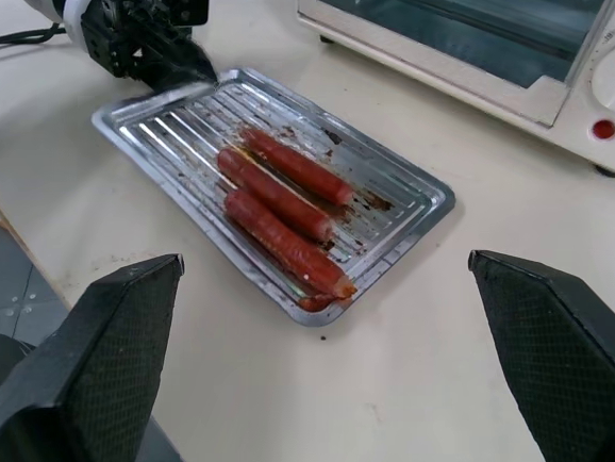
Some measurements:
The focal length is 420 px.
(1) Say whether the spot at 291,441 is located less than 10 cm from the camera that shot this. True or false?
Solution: False
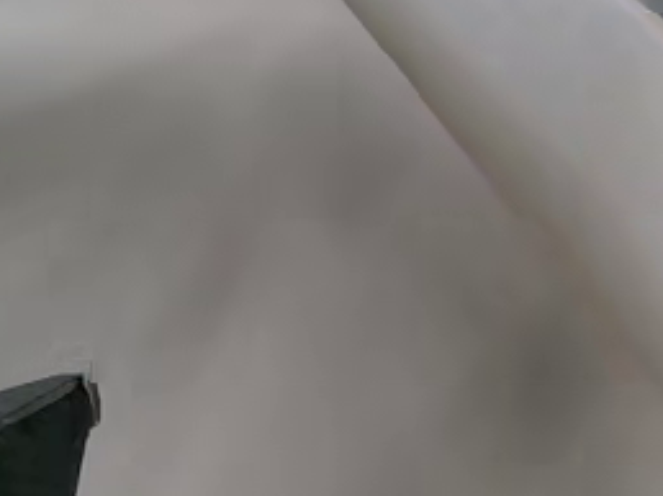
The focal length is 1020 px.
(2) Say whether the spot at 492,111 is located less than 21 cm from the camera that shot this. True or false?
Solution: True
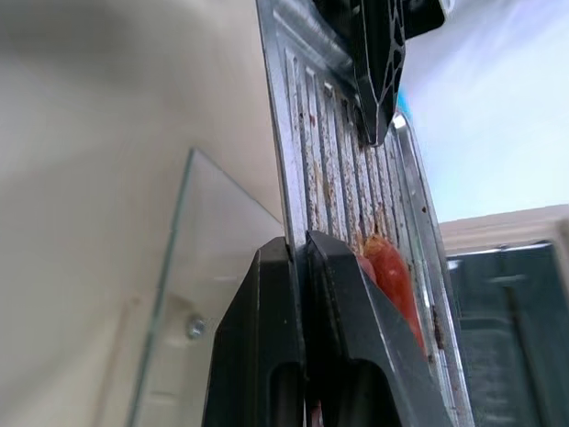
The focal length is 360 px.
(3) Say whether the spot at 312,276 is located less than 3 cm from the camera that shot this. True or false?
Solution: False
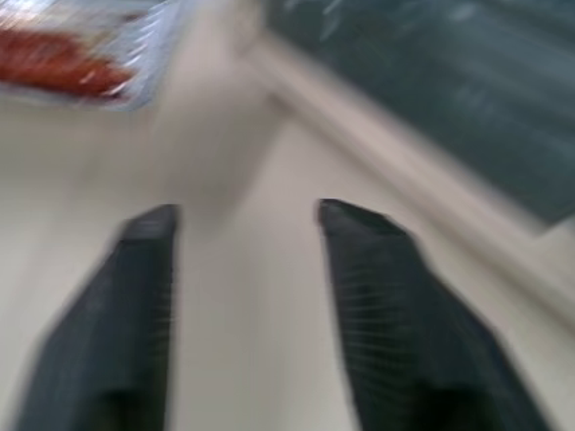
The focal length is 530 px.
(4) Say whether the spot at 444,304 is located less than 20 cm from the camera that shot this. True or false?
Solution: True
